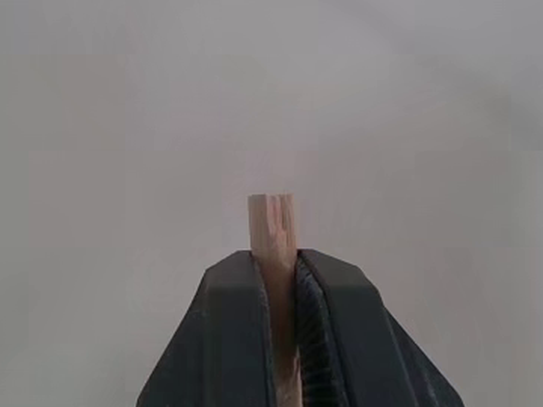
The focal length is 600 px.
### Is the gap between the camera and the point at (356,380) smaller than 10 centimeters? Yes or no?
Yes

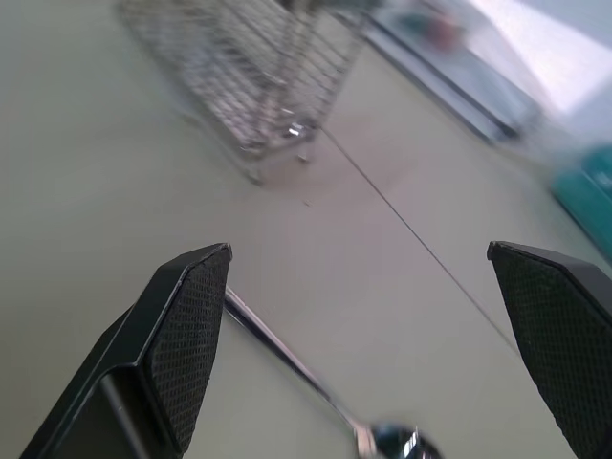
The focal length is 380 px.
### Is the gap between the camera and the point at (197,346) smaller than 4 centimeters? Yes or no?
No

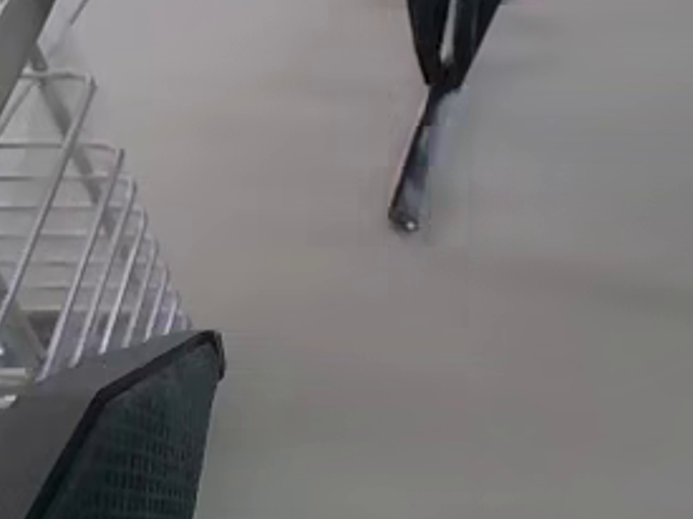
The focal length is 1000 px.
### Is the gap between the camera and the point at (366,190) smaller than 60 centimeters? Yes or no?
Yes

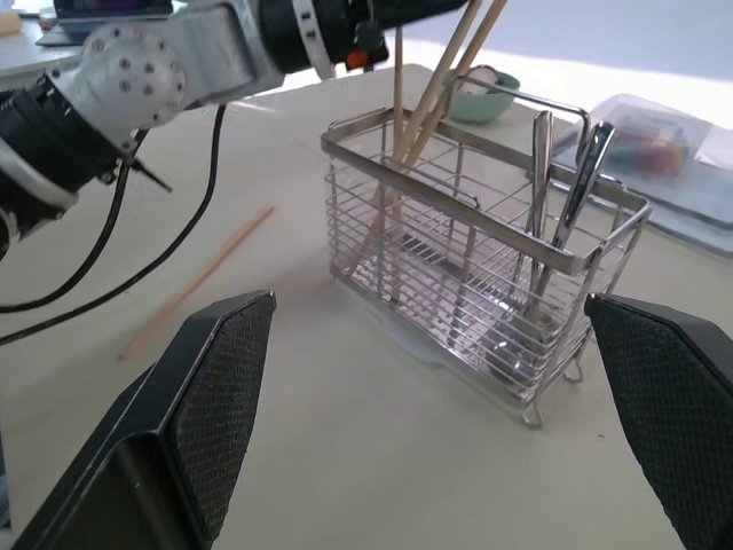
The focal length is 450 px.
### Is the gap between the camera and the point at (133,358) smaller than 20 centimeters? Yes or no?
No

